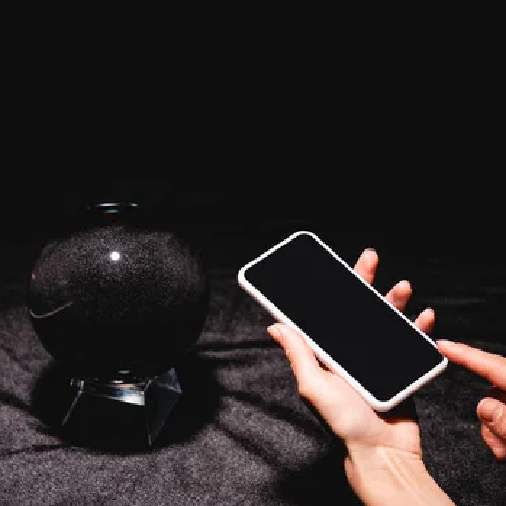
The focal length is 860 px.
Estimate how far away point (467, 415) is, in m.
0.73
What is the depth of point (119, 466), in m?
0.67
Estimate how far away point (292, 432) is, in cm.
70.8
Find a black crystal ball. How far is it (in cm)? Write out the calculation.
Position in the image: (118, 295)
Edge pixels: (32, 273), (205, 316)
Size in pixels = √((205 − 32)² + (316 − 273)²) = 178 px
Actual size ≈ 12.4 cm
Distance = focal length × actual size / size in pixels = 860 × 12.4 / 178 = 59.9 cm
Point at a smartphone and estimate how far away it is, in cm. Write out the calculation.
Position in the image: (342, 319)
Edge pixels: (264, 253), (424, 384)
Size in pixels = √((424 − 264)² + (384 − 253)²) = 207 px
Actual size ≈ 14.5 cm
Distance = focal length × actual size / size in pixels = 860 × 14.5 / 207 = 60.2 cm
